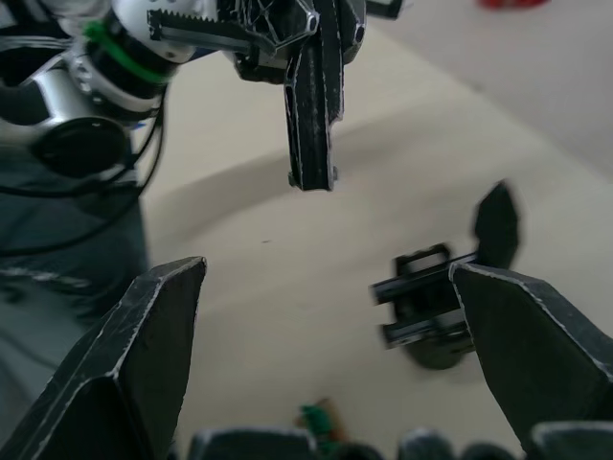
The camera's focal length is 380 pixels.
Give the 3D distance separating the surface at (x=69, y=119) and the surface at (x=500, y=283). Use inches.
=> 11.7 inches.
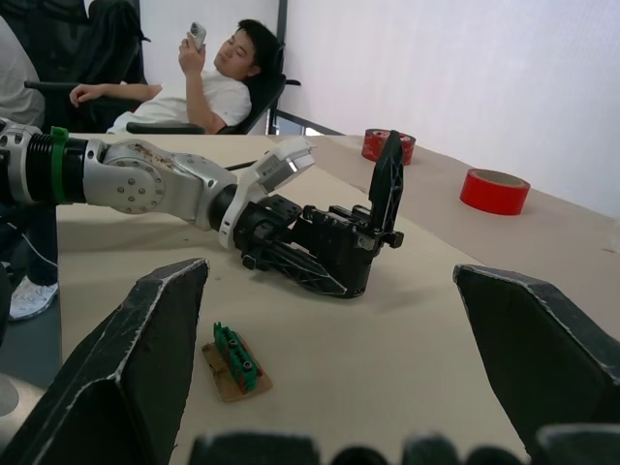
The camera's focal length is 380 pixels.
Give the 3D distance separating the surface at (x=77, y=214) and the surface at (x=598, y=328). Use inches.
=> 17.3 inches.
